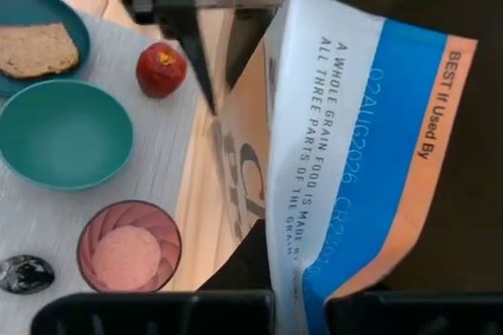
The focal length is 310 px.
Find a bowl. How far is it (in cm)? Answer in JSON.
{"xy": [64, 125], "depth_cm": 42.1}
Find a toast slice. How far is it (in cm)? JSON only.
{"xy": [34, 51], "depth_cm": 46.4}
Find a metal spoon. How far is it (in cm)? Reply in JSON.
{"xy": [24, 273], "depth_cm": 36.9}
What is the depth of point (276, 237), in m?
0.08
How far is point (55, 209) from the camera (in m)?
0.41
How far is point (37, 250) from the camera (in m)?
0.39
